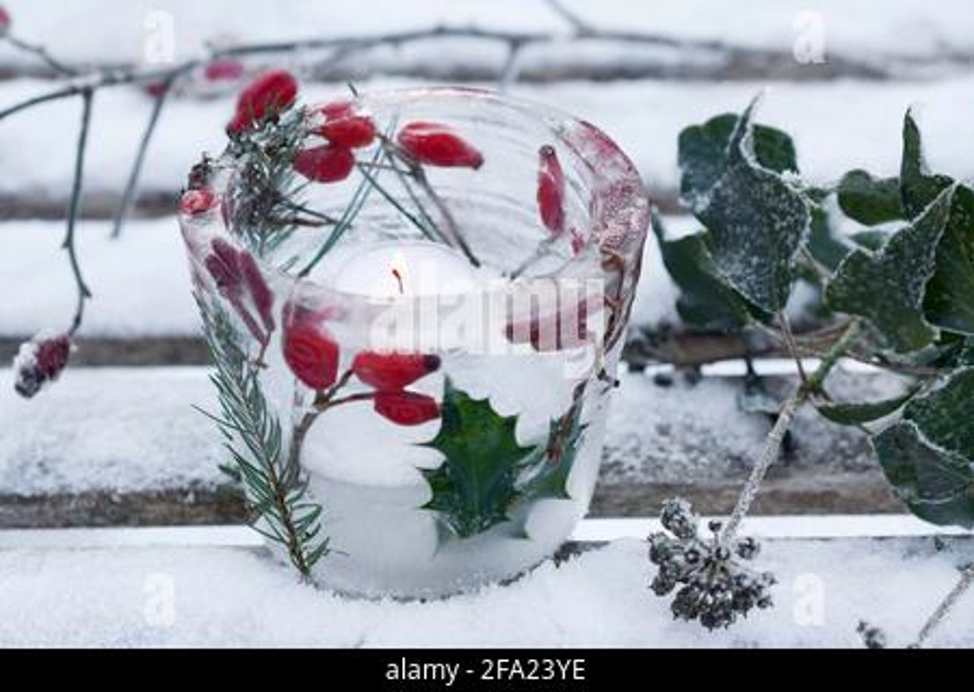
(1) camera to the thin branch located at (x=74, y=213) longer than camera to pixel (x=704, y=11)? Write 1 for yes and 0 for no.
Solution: 0
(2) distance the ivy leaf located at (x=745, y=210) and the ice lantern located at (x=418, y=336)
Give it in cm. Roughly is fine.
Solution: 12
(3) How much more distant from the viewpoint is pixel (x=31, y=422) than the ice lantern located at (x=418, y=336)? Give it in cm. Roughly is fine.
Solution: 11
